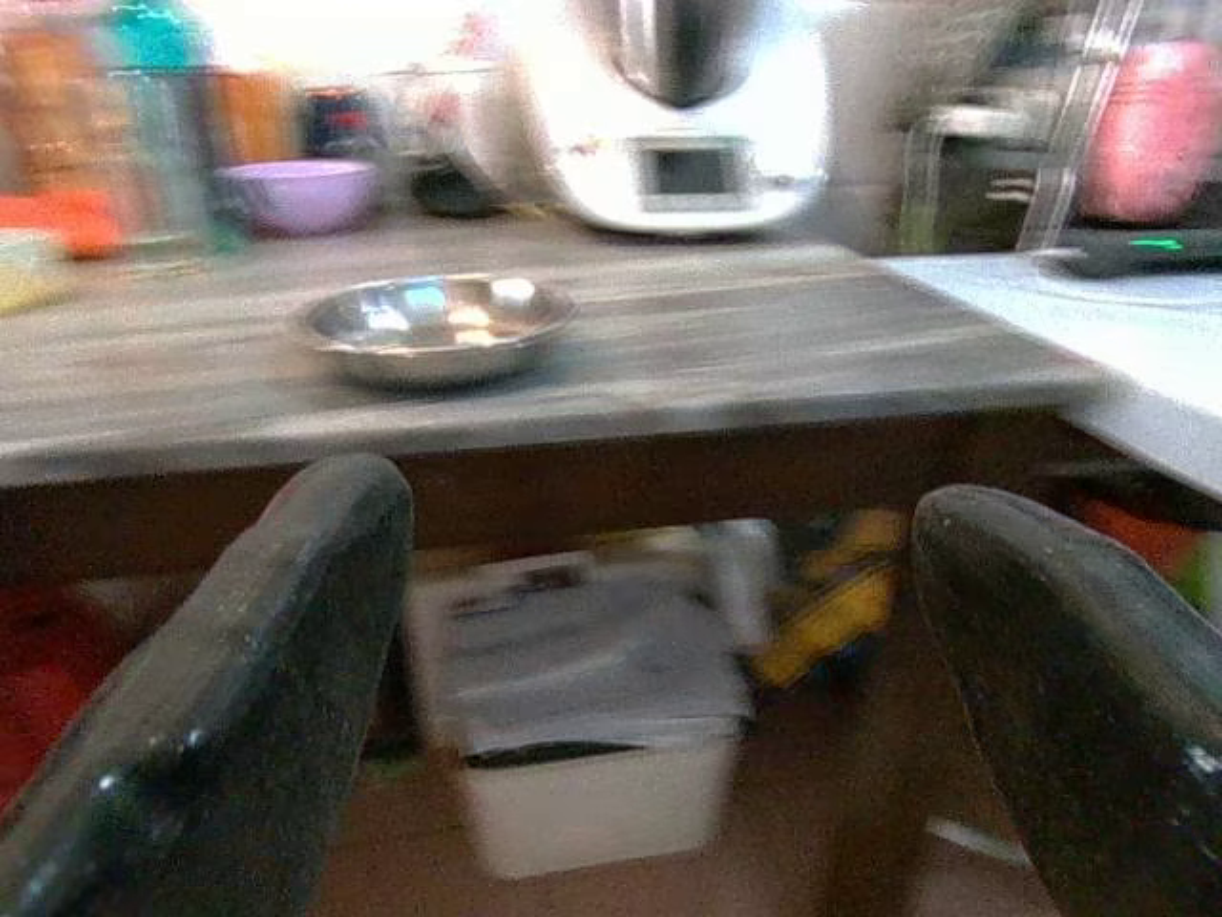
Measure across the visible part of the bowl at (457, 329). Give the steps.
Real span ≈ 13.6 cm
Opposite edges: (301, 337), (564, 325)
Apparent span = √((564 − 301)² + (337 − 325)²) = 263 px
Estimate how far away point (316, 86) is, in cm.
86.7
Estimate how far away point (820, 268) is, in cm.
66.0
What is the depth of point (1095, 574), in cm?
7.0
